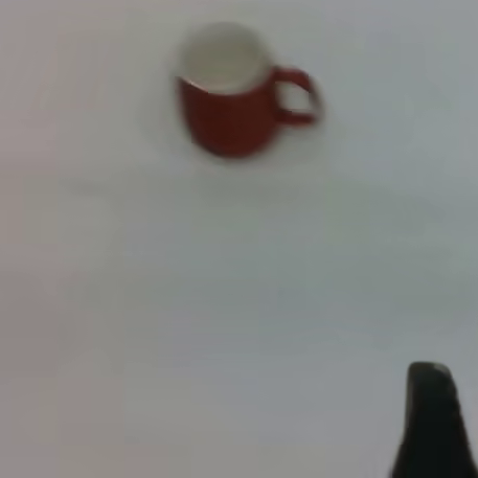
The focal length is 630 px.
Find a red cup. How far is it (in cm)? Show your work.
Pixel: (228, 75)
Edge pixels: (209, 26), (269, 142)
Apparent size = √((269 - 209)² + (142 - 26)²) = 131 px
Real size ≈ 10.3 cm
Distance = focal length × real size / apparent size = 630 × 10.3 / 131 = 49.5 cm
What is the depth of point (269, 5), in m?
0.62
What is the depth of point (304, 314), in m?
0.47
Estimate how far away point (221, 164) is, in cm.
53.3
